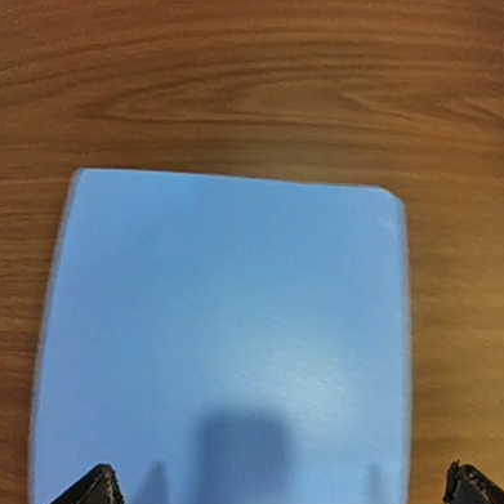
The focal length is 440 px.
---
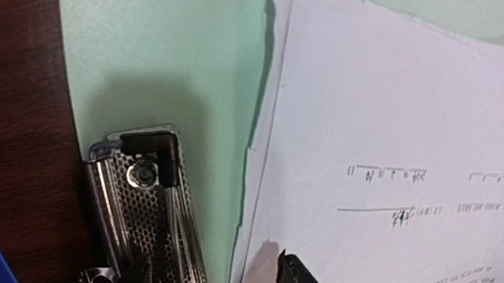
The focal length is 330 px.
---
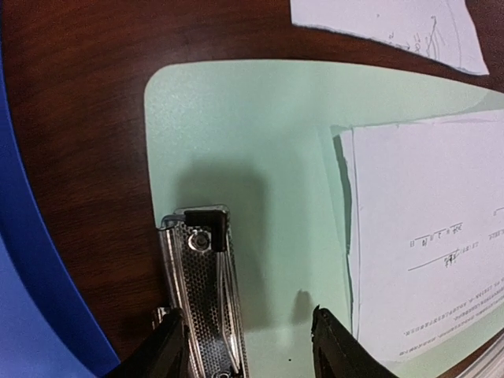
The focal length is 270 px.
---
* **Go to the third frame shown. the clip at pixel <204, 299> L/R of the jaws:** left
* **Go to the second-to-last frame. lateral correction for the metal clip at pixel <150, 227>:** left
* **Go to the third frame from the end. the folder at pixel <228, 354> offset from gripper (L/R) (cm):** left 2
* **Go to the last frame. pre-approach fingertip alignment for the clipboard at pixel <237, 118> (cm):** left 1, then up 7
